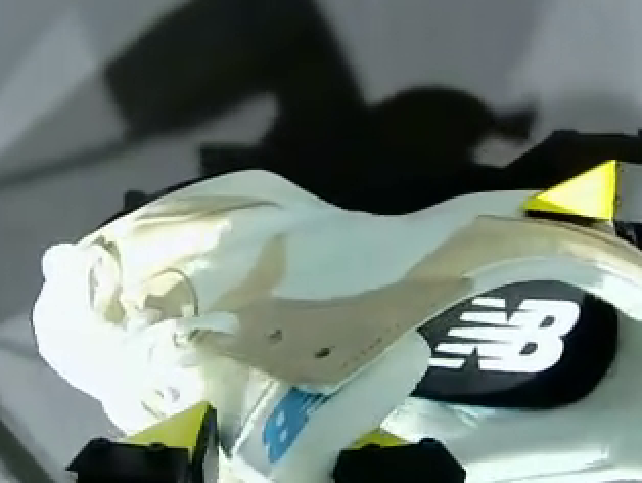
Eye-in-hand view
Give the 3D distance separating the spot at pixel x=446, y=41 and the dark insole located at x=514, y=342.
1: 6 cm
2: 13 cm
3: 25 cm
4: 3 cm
2
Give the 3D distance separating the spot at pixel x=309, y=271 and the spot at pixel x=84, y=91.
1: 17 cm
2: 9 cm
1
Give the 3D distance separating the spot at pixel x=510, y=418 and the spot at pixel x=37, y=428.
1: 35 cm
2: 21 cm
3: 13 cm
1
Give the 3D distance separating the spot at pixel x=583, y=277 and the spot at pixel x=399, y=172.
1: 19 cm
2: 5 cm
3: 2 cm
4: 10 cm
4
